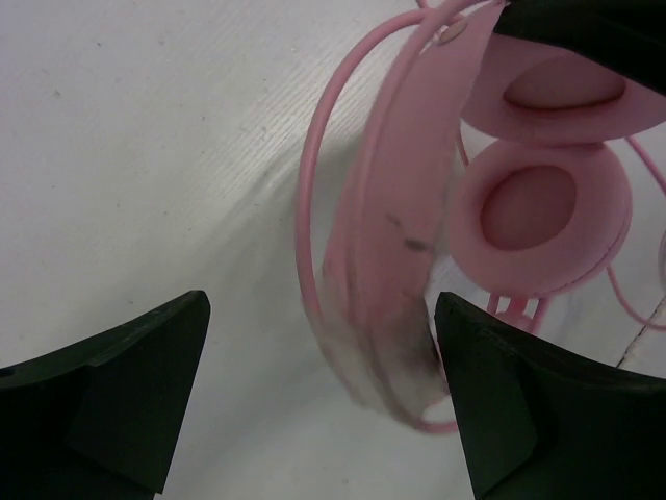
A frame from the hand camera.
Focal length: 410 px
Find the distance between the surface at (300, 419) and the camera. Don't use digits.
twenty-eight centimetres
depth from camera for the surface at (322, 130)
Don't use digits.
twenty-seven centimetres
Depth of the surface at (224, 351) from the viewer? Don't use digits.
twenty-seven centimetres
Between the surface at (161, 141) and the surface at (123, 353), which is at greater depth?
the surface at (161, 141)
How far is the surface at (95, 178) located from the surface at (53, 372)? Don't use digits.
twenty centimetres
